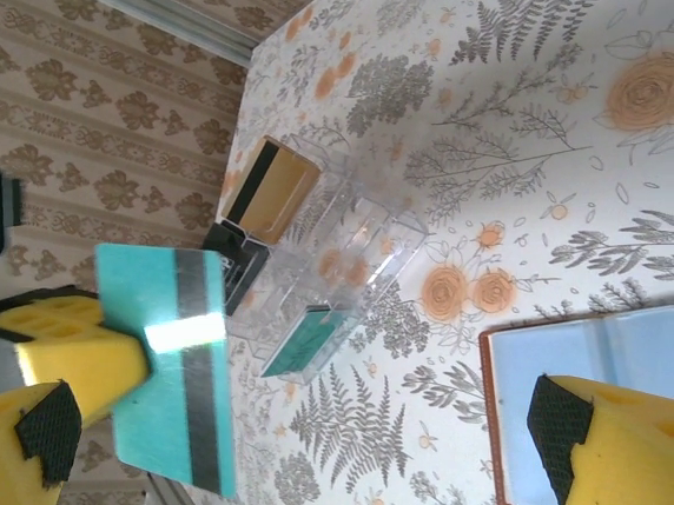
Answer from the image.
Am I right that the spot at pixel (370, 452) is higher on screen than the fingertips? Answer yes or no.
No.
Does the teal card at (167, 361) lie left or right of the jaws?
Left.
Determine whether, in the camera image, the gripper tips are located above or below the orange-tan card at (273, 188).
Below.
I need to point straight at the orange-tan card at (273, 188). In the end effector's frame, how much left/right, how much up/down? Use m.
Left: 0.021m, down: 0.065m.
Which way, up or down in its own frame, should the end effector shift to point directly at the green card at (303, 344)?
Down.
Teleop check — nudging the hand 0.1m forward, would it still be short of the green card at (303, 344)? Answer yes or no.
Yes.
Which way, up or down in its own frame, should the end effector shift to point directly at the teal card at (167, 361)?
Down.
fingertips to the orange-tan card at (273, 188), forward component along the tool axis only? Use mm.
Approximately 298mm.
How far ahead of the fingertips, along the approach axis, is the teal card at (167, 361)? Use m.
Approximately 0.052m.
